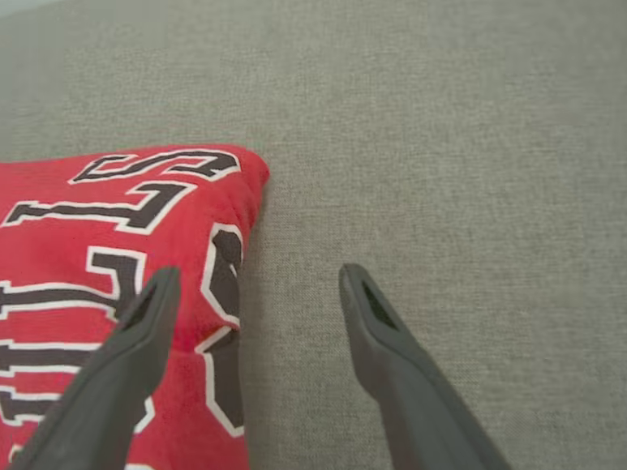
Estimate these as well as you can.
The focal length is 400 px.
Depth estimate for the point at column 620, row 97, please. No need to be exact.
8 inches
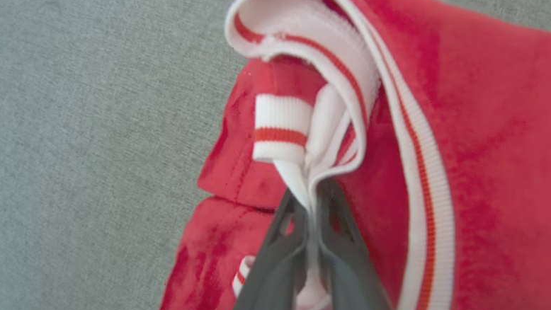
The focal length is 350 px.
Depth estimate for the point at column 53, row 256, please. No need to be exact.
8 inches
